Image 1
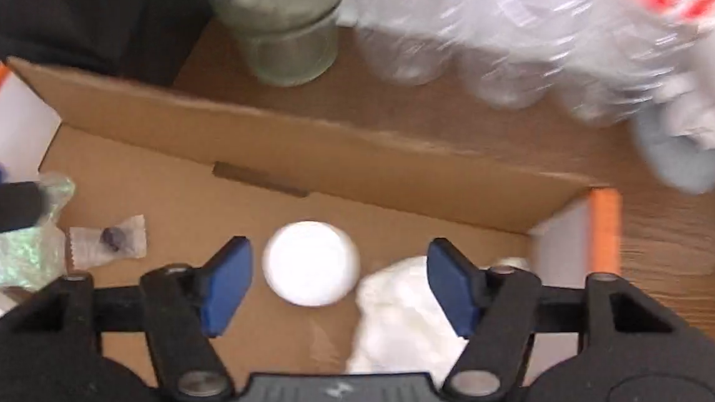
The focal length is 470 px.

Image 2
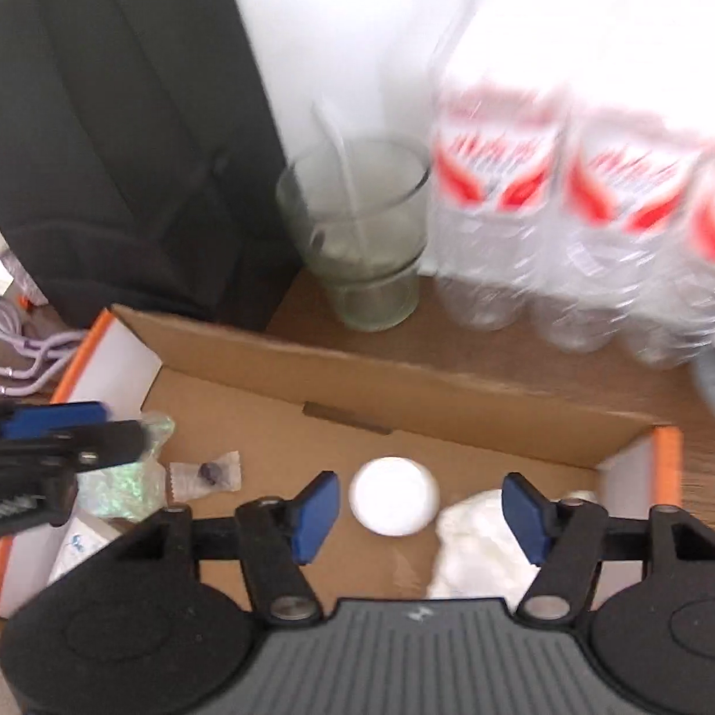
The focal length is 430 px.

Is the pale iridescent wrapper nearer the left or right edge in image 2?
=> Left.
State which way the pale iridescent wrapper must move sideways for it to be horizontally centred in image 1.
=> Right.
